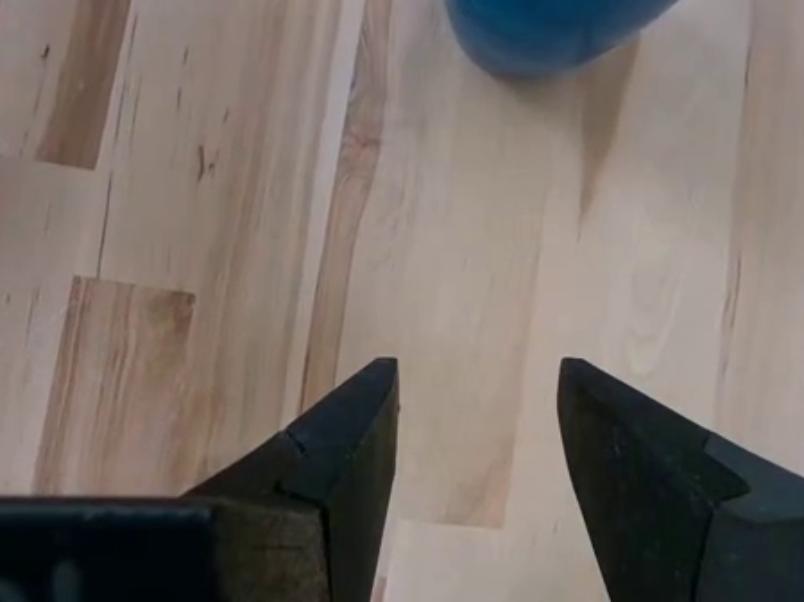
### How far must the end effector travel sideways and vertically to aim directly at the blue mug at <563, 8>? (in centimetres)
2.7 cm to the right, 7.4 cm up

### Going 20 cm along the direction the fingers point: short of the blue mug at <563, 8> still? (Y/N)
N

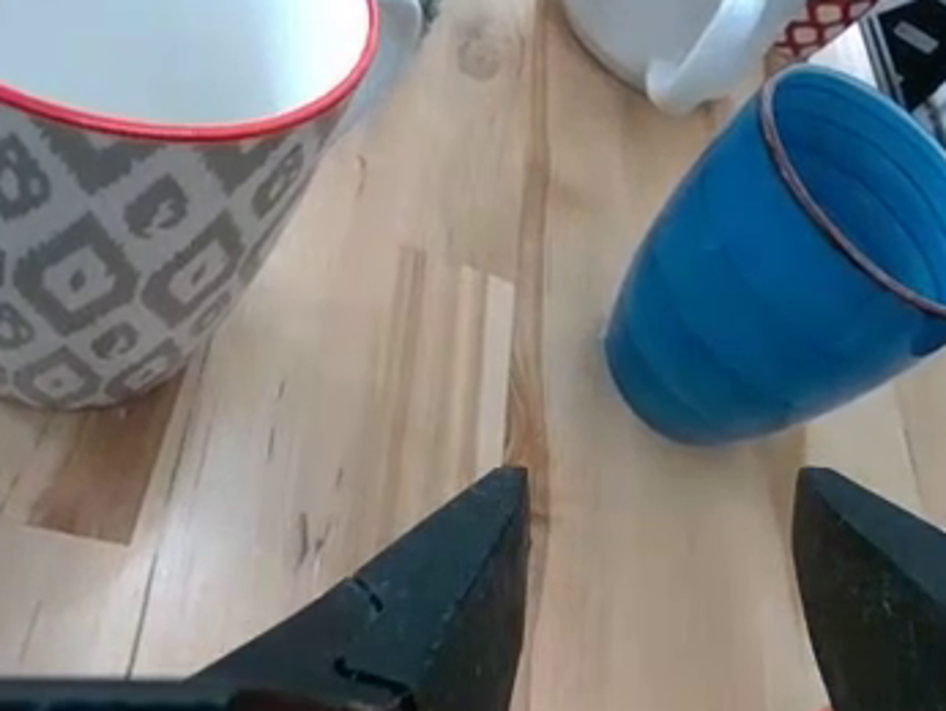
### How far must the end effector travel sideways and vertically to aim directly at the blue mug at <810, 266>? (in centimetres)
4.2 cm to the right, 0.2 cm up

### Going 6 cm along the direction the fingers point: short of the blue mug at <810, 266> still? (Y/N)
Y

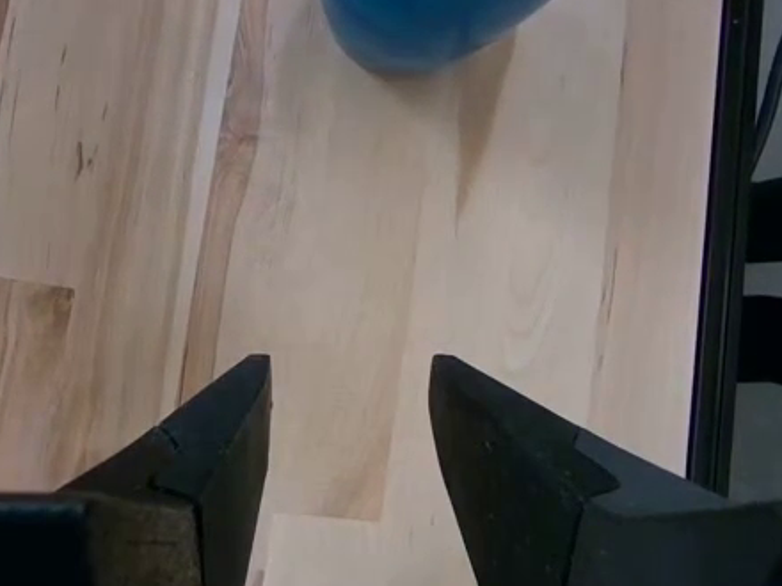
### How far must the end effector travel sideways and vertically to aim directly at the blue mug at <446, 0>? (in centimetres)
3.0 cm to the right, 7.5 cm up

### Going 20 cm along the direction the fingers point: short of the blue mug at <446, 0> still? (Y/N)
N

